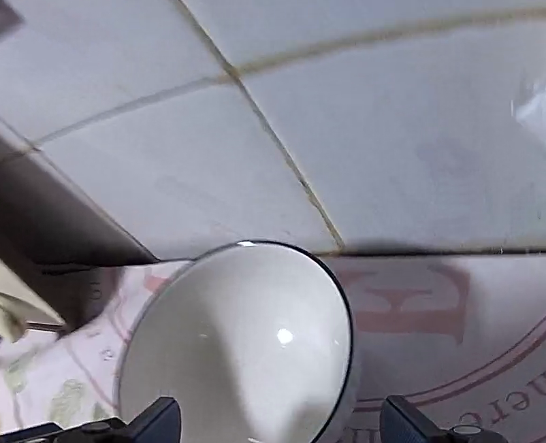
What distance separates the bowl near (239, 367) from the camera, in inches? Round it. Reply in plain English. 10 inches from the camera.
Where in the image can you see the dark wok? There isn't a dark wok in this view.
